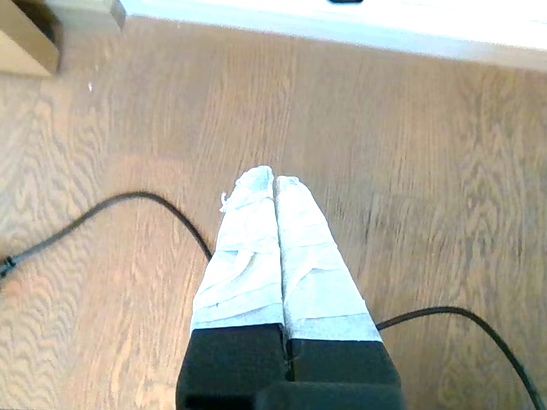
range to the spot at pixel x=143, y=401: 61 cm.
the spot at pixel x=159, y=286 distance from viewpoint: 62 cm.
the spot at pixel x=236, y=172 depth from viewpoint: 65 cm.
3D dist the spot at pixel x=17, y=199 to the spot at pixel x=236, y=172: 35 cm.
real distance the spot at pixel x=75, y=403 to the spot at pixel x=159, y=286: 21 cm.
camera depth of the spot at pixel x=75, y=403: 60 cm.
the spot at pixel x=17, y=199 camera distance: 62 cm.
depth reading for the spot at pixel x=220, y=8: 63 cm.
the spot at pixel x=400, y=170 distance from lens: 67 cm.
